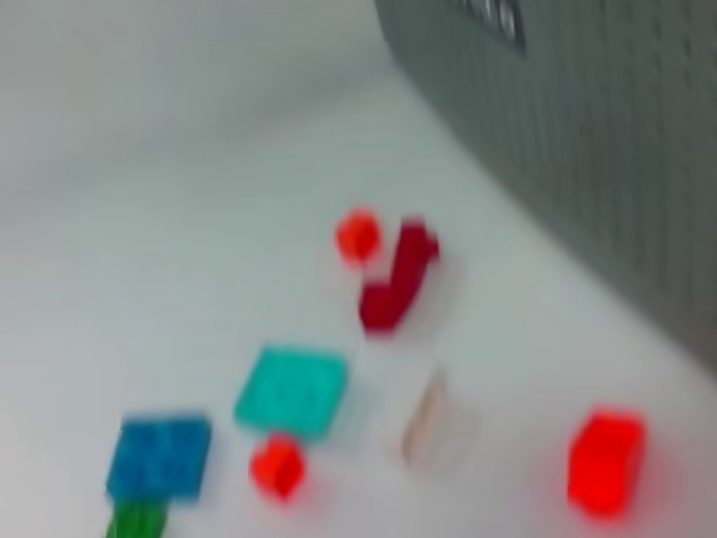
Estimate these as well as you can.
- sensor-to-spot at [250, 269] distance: 429 mm.
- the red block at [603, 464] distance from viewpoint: 312 mm.
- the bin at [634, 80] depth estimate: 271 mm.
